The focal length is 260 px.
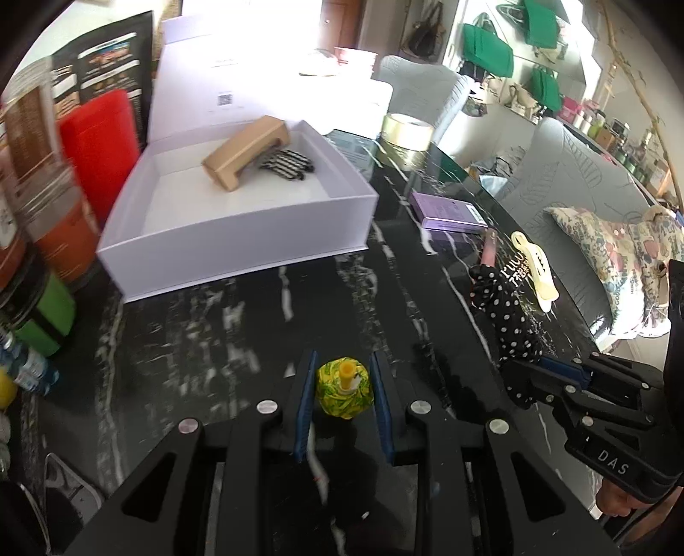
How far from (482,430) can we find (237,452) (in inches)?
2.94

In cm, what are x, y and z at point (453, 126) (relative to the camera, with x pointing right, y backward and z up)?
(91.5, -168.1, 131.9)

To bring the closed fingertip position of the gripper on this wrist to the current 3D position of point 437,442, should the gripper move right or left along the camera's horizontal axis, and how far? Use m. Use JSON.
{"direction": "right", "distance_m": 0.027}

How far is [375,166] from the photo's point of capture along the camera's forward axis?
0.362 meters

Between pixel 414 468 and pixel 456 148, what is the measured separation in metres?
2.372

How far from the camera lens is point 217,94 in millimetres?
260

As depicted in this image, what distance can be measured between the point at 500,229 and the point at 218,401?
1.251 ft

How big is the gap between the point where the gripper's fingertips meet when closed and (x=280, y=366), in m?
0.052

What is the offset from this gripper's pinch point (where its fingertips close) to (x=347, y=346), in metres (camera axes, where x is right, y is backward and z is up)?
(0.005, -0.048, -0.004)

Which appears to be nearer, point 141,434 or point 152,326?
point 141,434

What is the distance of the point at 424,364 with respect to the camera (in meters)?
0.177

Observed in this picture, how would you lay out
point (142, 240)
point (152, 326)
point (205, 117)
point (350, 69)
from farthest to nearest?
point (350, 69)
point (205, 117)
point (152, 326)
point (142, 240)

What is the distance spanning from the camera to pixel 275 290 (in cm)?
19.8

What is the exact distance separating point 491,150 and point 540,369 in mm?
2465

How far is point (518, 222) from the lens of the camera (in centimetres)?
46.3

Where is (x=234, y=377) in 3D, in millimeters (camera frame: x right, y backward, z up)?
(-68, -152, -56)

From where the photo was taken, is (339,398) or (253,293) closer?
(339,398)

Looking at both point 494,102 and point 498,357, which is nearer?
point 498,357

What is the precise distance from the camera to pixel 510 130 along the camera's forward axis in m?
1.557

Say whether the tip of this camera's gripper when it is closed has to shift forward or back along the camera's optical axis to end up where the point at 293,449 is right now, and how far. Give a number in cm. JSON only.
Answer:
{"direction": "back", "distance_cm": 6.5}

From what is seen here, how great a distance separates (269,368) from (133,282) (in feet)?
0.422

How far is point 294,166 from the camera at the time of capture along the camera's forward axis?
11.18 inches

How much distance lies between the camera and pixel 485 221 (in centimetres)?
31.9

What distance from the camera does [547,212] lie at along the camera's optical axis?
36.0cm

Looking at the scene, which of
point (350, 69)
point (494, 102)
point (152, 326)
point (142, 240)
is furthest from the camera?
point (494, 102)

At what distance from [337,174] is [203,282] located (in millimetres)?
169

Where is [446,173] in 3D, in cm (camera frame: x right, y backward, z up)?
(18.4, -39.8, 20.1)
